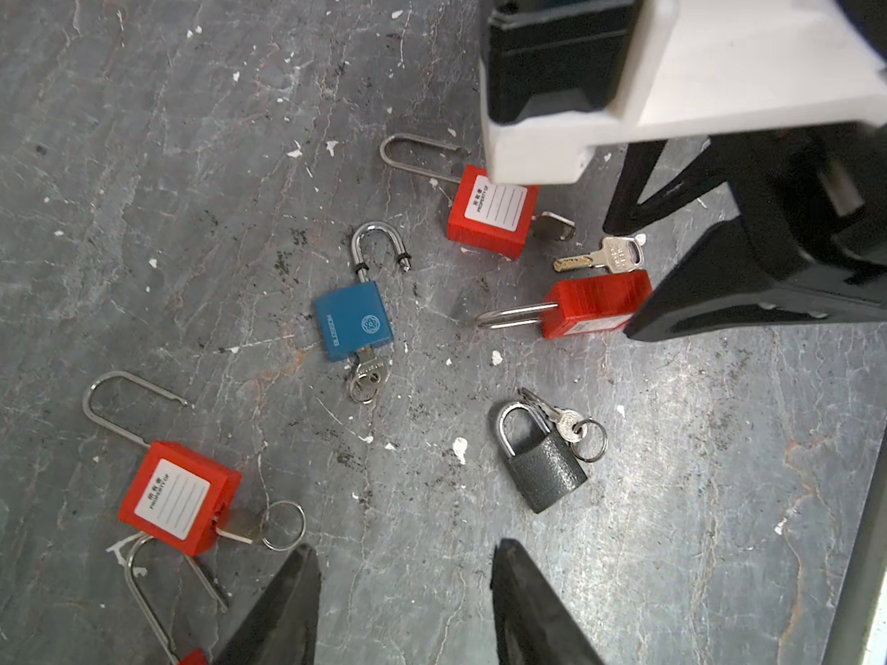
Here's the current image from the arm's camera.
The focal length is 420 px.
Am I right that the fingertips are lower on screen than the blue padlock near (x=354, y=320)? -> yes
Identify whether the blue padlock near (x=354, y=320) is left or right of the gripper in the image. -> left
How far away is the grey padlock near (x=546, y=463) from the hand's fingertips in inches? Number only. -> 6
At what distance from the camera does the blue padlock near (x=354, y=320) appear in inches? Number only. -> 9
